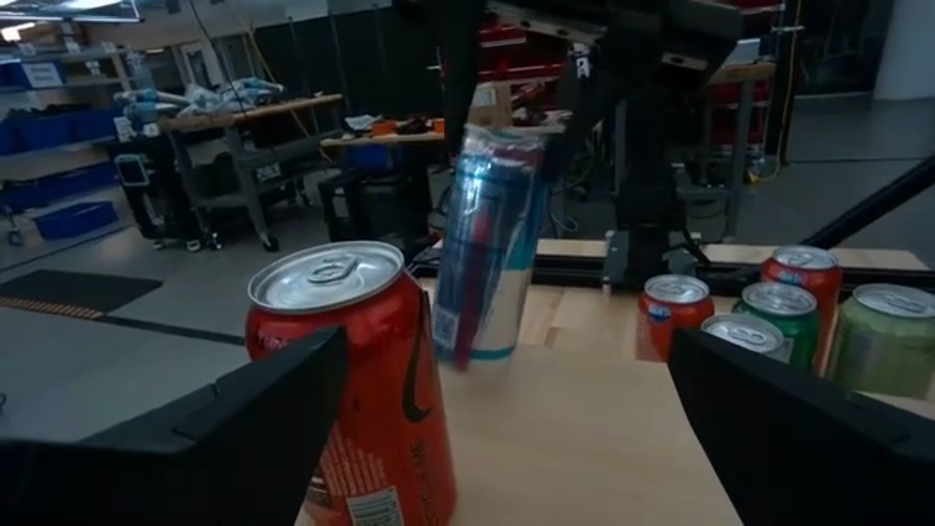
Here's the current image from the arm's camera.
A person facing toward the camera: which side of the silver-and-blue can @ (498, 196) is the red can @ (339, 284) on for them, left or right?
right

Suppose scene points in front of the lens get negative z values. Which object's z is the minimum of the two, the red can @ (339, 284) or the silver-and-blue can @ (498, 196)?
the silver-and-blue can

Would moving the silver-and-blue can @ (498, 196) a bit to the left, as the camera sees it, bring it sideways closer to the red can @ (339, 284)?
yes

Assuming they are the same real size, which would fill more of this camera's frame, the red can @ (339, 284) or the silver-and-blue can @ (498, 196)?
the red can

